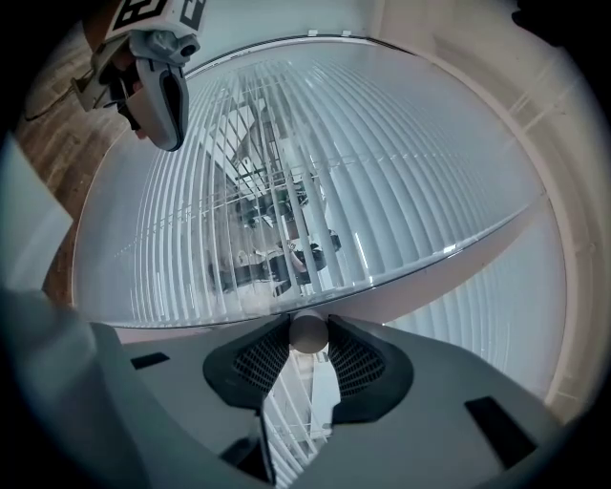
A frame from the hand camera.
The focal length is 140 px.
Is the spot at pixel (307, 222) at less than 27 cm from the camera?
yep

Can you tell me which is farther away, the spot at pixel (328, 184) or the spot at pixel (372, 313)?
the spot at pixel (328, 184)

How far from the camera would you say the spot at pixel (410, 239) is?
14.2 cm

What's the distance to the spot at pixel (310, 213) from the camera position?
16.1 cm

From the camera, how far is the spot at pixel (398, 139)?
18.1 cm

